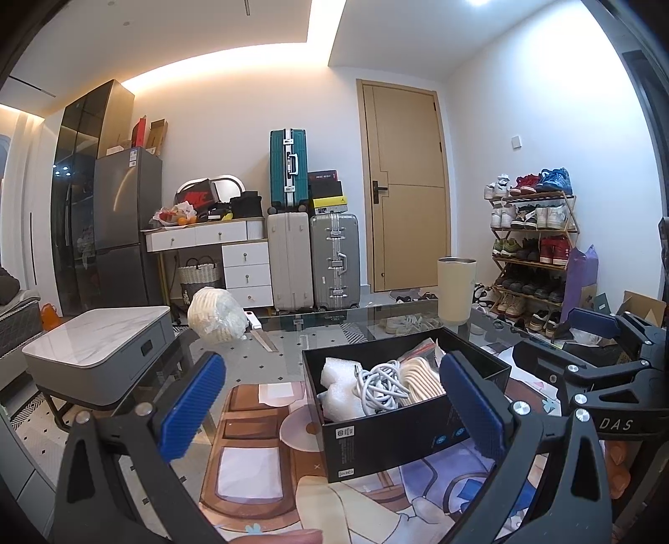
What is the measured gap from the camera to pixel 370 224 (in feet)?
7.656

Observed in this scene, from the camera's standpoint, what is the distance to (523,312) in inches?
58.06

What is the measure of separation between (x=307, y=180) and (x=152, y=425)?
1900 millimetres

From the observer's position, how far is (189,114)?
6.023ft

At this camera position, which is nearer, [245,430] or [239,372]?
[245,430]

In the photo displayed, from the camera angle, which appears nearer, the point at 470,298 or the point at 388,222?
the point at 470,298

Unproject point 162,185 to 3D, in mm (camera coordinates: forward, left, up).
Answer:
(1926, 1617, 877)

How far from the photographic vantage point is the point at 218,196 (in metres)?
1.975

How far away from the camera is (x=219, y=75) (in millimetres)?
1791

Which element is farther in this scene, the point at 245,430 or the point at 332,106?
the point at 332,106

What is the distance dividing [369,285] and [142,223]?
6.859 feet

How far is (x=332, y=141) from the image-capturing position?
6.984ft

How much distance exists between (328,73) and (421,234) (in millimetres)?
1927

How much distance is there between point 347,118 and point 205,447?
8.390 feet

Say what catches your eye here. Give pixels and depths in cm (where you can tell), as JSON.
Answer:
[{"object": "coiled white cable", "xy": [383, 383]}, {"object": "cream cylindrical bin", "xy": [456, 289], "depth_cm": 45.5}, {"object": "black box", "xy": [389, 448], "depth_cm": 16.2}, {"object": "low marble-topped table", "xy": [100, 352]}]

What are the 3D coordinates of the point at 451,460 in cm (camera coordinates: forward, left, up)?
(16.7, -10.5, -16.1)

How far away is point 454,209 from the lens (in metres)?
2.413

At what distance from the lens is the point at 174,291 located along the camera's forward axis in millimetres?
1935
